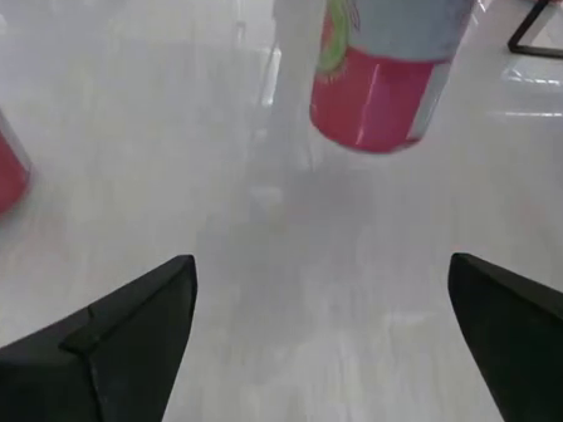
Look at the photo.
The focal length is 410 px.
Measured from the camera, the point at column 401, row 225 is 25.8 cm away.
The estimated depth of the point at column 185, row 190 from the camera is 24.9 cm.
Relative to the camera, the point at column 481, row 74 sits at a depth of 35.2 cm.
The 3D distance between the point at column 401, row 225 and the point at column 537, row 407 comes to 18.7 cm.
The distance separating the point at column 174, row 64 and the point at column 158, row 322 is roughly 26.4 cm.
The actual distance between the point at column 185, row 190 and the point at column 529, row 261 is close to 22.3 cm.
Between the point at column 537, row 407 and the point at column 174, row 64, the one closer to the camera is the point at column 537, row 407.
